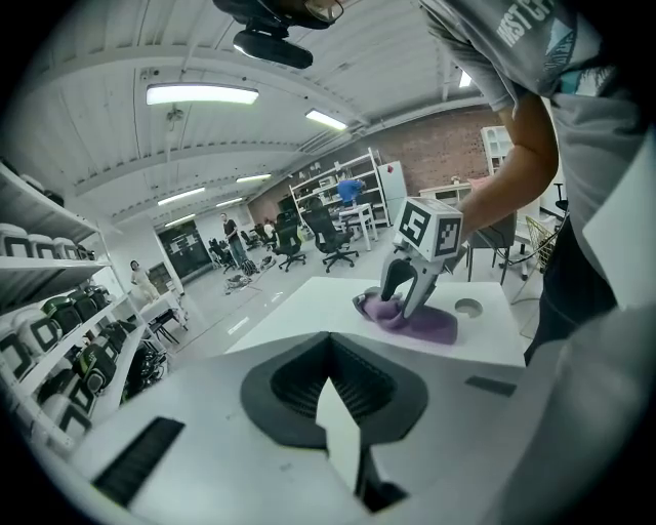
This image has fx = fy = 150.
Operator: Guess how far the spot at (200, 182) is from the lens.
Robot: Approx. 3.35 m
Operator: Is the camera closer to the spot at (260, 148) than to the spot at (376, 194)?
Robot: Yep
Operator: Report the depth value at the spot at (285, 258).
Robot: Approx. 3.89 m
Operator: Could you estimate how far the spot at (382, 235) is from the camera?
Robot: Approx. 3.46 m
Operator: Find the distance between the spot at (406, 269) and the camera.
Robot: Approx. 0.28 m
